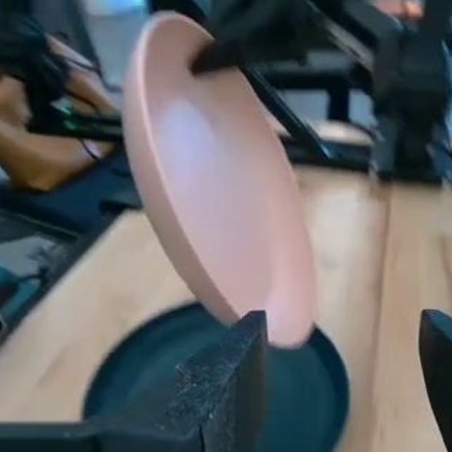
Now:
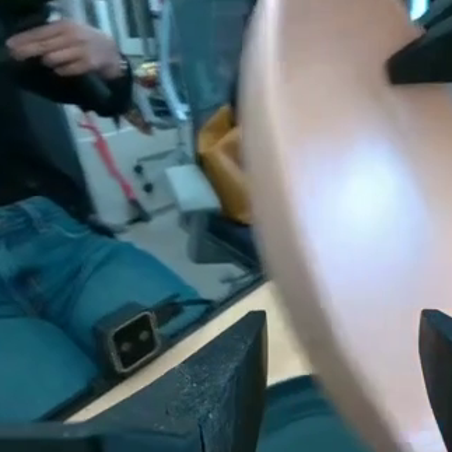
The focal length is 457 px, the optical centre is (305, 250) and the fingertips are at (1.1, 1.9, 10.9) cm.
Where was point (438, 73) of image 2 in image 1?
[227, 62]
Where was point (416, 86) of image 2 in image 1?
[212, 72]
